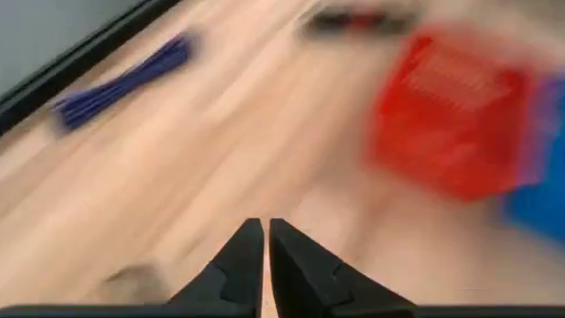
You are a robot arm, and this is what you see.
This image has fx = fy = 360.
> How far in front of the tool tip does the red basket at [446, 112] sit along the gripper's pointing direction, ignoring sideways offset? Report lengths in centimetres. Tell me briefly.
Approximately 23.2 centimeters.
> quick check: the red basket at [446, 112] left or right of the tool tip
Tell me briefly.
Right, judging by the image.
